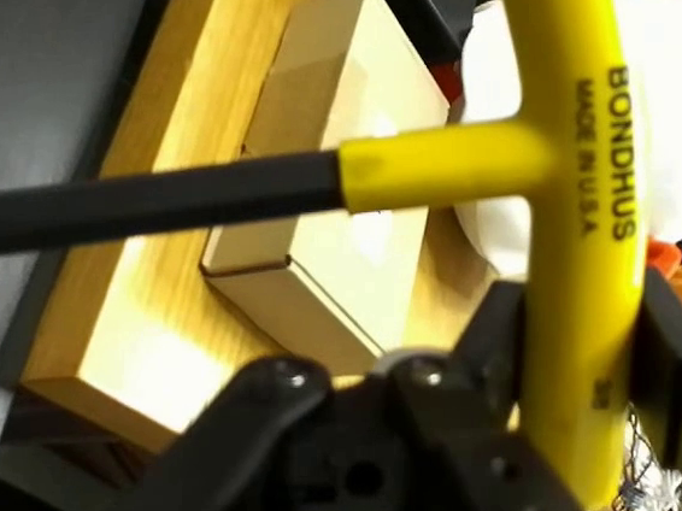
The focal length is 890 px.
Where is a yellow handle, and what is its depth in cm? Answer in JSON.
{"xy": [552, 157], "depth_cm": 12.9}
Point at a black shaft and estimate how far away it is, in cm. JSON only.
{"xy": [48, 217], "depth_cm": 13.1}
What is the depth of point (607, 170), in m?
0.128
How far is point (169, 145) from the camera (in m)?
0.346
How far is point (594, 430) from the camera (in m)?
0.145
